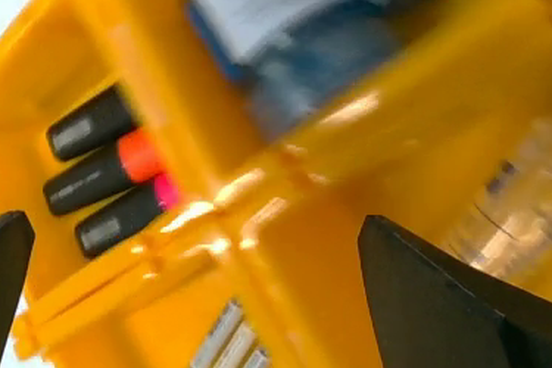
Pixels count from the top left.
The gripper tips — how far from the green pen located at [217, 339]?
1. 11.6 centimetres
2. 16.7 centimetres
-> 2
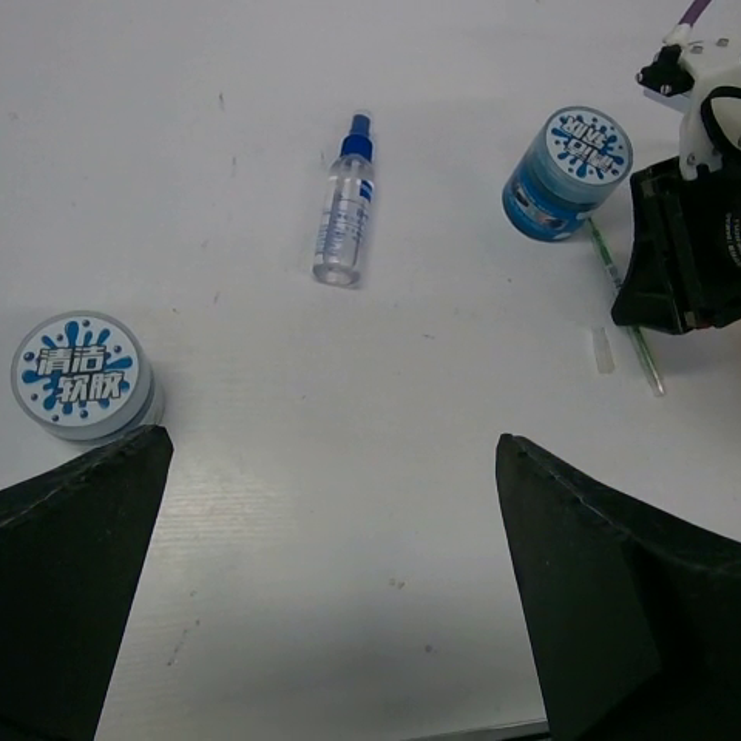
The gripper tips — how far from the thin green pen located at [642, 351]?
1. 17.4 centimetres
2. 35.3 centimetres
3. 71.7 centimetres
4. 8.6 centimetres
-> 2
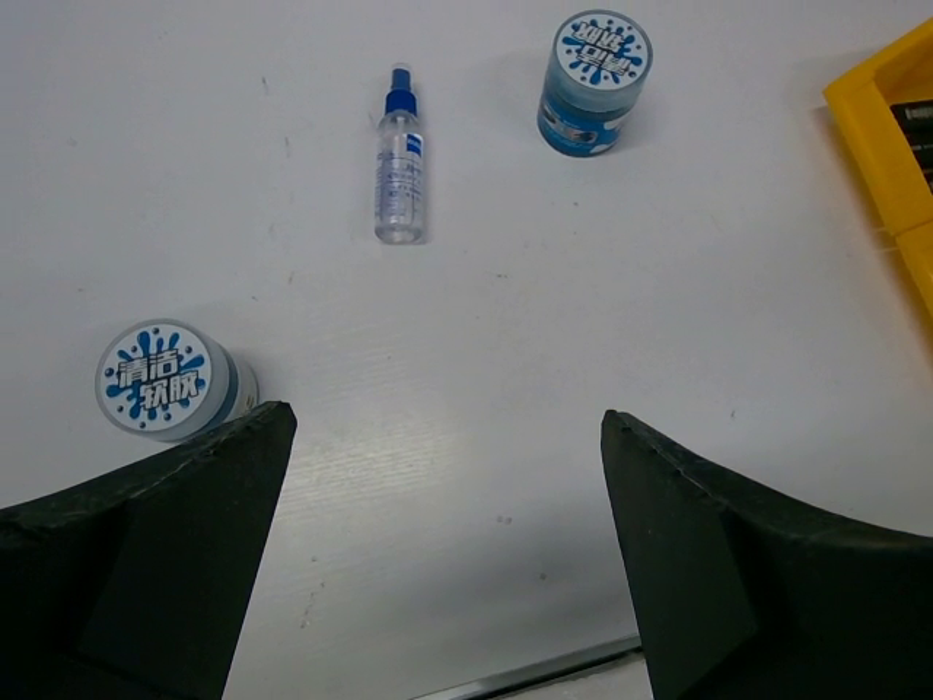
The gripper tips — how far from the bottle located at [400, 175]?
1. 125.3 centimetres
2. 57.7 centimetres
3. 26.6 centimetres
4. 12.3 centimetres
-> 3
